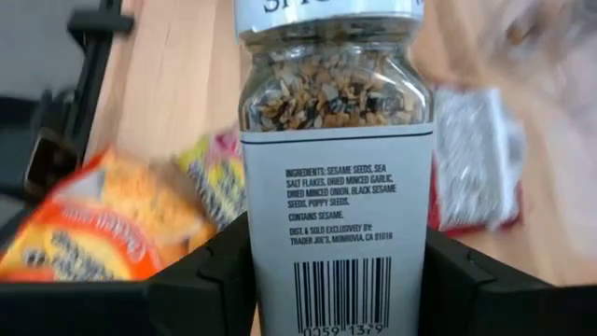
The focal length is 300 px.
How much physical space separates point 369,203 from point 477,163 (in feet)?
0.699

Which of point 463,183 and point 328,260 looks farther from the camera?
point 463,183

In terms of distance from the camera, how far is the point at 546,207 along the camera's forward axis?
0.295m

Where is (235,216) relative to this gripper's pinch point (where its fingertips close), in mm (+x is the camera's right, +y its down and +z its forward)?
(-54, 13, 101)

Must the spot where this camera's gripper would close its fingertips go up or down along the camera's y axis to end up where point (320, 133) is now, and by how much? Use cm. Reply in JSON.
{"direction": "up", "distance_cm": 2.6}

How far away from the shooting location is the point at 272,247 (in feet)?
0.236

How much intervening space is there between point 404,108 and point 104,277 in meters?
0.210

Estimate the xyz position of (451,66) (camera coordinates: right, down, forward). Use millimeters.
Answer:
(175, -118, 346)

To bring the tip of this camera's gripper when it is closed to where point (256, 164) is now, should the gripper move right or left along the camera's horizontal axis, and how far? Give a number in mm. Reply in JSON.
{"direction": "left", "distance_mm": 20}

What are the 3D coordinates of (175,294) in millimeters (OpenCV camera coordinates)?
(-17, 17, 42)

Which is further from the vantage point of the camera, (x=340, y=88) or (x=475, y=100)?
(x=475, y=100)

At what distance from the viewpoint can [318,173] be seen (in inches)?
2.64

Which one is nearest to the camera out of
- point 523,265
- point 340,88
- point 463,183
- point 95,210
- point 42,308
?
point 42,308

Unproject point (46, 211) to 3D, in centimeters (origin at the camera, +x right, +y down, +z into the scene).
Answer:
(-17.1, 2.8, 20.4)

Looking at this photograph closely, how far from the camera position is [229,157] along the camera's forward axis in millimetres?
230

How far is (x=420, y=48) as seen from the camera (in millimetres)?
349

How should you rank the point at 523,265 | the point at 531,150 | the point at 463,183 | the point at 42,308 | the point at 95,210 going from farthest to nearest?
1. the point at 531,150
2. the point at 523,265
3. the point at 463,183
4. the point at 95,210
5. the point at 42,308

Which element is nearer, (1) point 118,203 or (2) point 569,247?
(1) point 118,203

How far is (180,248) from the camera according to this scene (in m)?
0.208

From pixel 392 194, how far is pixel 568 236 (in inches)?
12.81

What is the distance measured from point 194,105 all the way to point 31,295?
27.3 cm

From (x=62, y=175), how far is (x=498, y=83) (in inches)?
17.20

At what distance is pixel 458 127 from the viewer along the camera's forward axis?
245 millimetres

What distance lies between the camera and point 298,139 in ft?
0.215

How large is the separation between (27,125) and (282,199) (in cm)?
23.7

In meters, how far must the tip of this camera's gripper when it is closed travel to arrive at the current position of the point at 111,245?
0.165

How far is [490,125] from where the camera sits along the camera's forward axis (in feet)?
0.808
